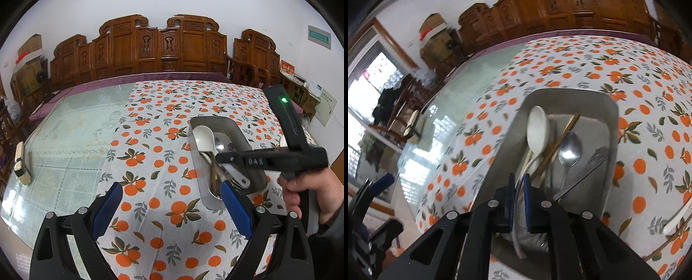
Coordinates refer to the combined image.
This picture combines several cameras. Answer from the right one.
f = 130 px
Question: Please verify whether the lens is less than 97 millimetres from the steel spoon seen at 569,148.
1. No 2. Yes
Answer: 1.

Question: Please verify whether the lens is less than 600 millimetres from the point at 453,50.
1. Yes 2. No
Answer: 2.

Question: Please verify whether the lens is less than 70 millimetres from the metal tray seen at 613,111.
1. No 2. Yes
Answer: 1.

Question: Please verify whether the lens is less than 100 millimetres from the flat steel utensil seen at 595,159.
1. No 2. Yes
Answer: 1.

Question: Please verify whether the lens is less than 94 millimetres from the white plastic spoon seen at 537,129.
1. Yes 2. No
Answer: 2.

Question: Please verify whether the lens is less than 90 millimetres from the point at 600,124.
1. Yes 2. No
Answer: 2.

